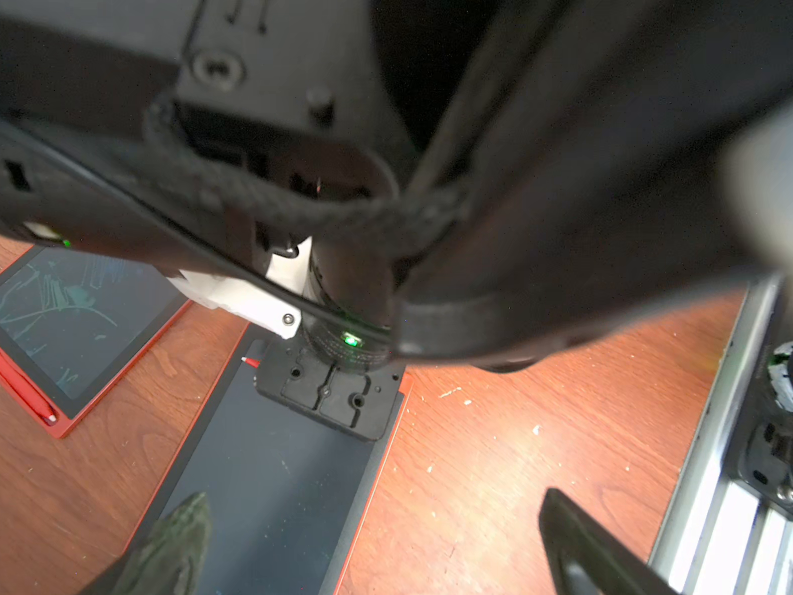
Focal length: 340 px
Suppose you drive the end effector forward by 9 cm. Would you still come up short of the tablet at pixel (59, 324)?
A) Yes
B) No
A) Yes

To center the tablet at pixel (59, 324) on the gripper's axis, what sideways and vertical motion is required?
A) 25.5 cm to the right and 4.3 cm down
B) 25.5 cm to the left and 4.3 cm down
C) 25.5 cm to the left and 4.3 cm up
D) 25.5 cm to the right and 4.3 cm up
B) 25.5 cm to the left and 4.3 cm down

